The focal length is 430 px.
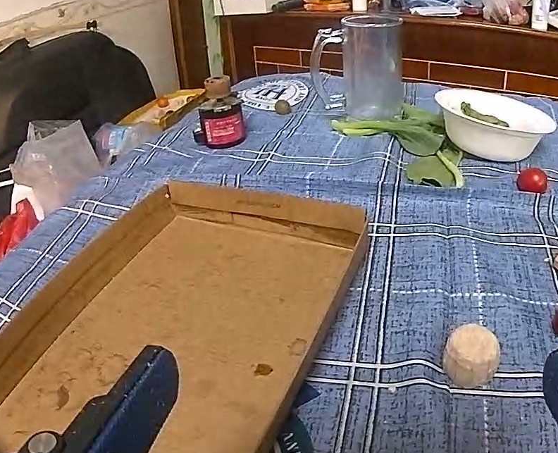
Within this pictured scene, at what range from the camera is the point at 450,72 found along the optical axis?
966 mm

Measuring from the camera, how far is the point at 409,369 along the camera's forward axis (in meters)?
0.242

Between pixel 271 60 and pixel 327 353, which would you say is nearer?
pixel 327 353

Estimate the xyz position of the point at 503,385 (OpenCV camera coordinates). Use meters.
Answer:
(0.132, 0.098, 0.225)

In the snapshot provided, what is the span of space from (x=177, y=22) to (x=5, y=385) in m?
1.477

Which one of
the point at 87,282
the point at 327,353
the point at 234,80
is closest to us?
the point at 327,353

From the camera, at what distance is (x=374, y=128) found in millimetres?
534

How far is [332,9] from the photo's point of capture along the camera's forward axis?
1068mm

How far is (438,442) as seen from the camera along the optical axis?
0.198m

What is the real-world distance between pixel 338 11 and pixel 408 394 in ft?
3.538

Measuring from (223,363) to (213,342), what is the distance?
0.068ft

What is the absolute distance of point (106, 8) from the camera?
4.625 ft

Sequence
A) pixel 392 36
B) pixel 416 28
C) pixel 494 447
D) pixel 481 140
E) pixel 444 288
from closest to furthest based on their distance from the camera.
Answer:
pixel 494 447 → pixel 444 288 → pixel 481 140 → pixel 392 36 → pixel 416 28

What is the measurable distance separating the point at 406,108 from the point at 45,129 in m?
0.803

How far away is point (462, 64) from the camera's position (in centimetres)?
94.1

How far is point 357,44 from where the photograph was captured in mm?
502

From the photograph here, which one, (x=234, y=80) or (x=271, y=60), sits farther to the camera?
(x=234, y=80)

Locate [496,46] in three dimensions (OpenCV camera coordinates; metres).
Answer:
(0.502, -0.435, 0.873)

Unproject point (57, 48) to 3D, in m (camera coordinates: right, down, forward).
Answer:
(-0.712, -0.534, 1.140)

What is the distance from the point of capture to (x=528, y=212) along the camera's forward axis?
364mm

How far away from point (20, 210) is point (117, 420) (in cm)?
82.7

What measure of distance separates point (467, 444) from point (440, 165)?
0.321 metres

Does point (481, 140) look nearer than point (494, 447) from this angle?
No
